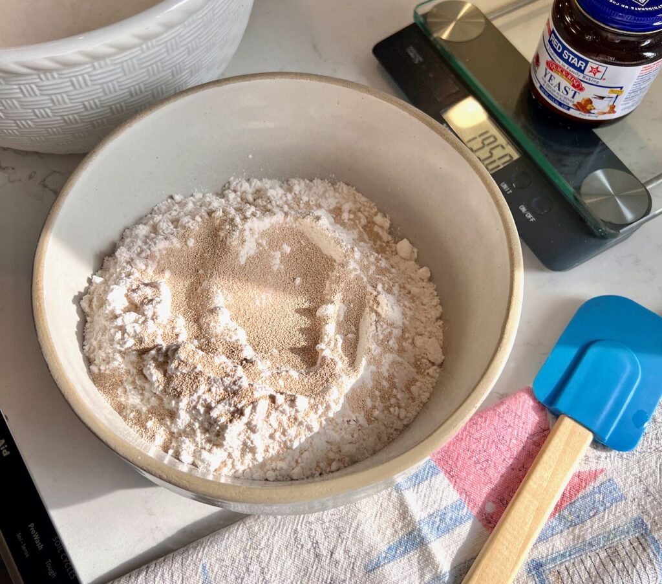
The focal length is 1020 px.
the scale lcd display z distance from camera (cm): 55.4
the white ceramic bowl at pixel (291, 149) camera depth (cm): 51.7
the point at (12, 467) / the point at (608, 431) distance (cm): 28.1
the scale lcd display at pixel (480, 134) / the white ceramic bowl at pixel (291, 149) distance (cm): 10.9
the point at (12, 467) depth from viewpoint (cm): 47.9
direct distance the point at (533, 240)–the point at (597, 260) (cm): 3.8
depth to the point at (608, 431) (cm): 48.1
